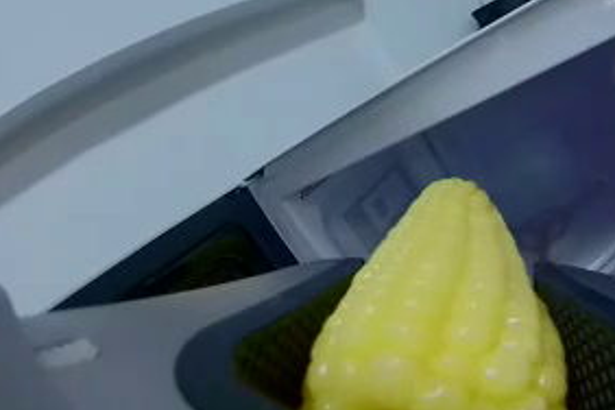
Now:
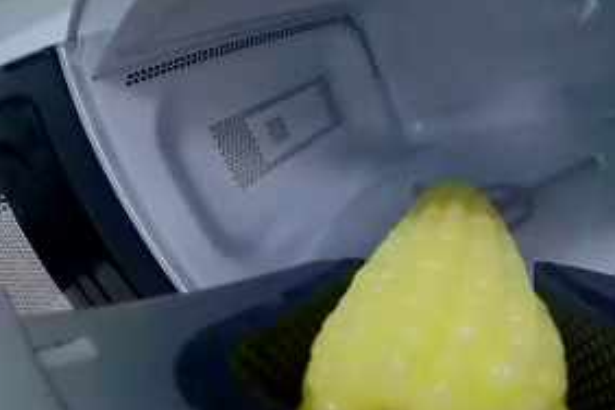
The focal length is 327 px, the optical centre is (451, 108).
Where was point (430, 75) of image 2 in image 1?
[473, 146]
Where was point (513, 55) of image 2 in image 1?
[531, 121]
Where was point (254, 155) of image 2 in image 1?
[371, 228]
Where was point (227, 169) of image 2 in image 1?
[359, 242]
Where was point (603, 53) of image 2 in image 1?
[593, 107]
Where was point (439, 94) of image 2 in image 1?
[483, 159]
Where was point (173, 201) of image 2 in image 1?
hidden
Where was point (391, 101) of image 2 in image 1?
[447, 171]
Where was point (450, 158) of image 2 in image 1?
[503, 203]
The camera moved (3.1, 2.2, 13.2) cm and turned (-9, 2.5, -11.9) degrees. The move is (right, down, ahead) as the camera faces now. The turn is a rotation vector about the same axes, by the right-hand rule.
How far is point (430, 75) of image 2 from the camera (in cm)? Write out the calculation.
In image 1: (473, 146)
Lens distortion: small
Corrected for the turn = (473, 146) rotated by (9, -2.5, 11.9) degrees = (456, 97)
Parallax in x = 456 − 430 = 26 px
Pixels from centre = 456 − 451 = 5 px
Depth = (focal length × move right − pixels from centre × move ahead) ÷ parallax = (327 × 3.1 − 5 × 13.2) ÷ 26 = (1013.7 − 66) ÷ 26 = 947.7 ÷ 26 = 36.5 cm
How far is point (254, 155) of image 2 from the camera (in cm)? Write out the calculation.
In image 1: (371, 228)
Lens distortion: too large to triangulate
Depth by eye ≈ 24.7 cm
